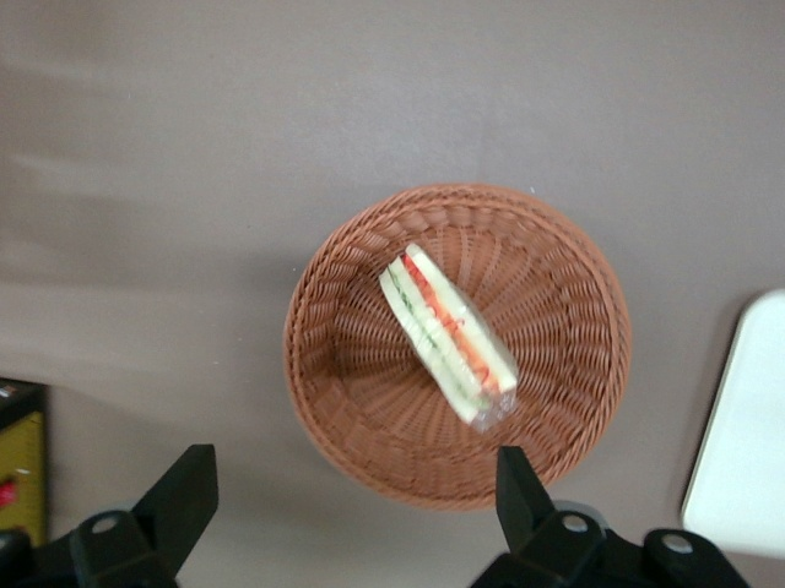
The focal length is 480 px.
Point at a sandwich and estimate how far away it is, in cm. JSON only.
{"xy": [444, 337], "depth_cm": 35.2}
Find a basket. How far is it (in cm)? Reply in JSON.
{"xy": [357, 406], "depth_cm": 45.9}
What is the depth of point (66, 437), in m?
0.49
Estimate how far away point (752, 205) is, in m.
0.42
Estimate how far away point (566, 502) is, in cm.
48.3
